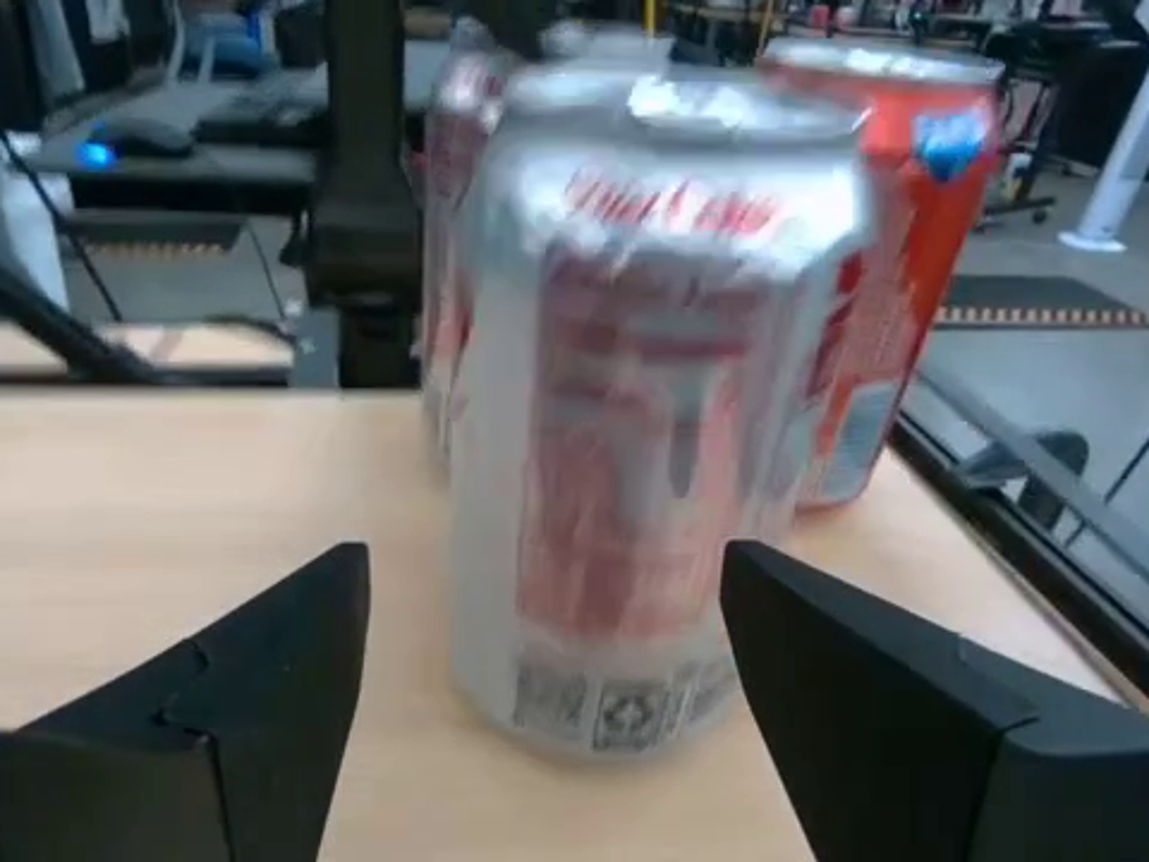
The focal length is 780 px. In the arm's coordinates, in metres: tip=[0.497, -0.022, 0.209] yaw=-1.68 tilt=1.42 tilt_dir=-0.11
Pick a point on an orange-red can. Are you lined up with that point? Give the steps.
Orange-red can: pixel (896, 240)
Where the gripper would land, going straight down: (521, 861)
Offset right in the picture ≈ 0.084 m
Offset up in the picture ≈ 0.092 m
Picture right, in the arm's axes = (cos(yaw), sin(yaw)) = (cos(-1.68), sin(-1.68)) = (-0.109, -0.994)
Picture up, in the arm's axes = (-sin(yaw), cos(yaw)) = (0.994, -0.109)
Move = offset right × picture right + offset up × picture up = 0.084 × (-0.109, -0.994) + 0.092 × (0.994, -0.109) = (0.082, -0.094) m
New position = tip + move = (0.497, -0.022) + (0.082, -0.094) = (0.579, -0.116) m
Length of the move = √(0.082² + (-0.094)²) = 0.125 m
Lined up (within 0.02 m)? 0.125 ≥ 0.02, so no
